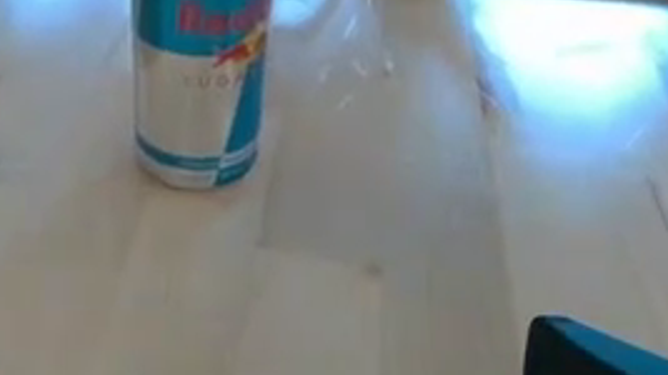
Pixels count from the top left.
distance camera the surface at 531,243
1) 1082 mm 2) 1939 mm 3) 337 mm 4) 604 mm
3
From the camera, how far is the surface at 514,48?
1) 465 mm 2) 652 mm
1
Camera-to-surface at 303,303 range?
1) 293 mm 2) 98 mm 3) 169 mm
1
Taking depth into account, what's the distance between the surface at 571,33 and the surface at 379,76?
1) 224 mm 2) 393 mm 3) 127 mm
3
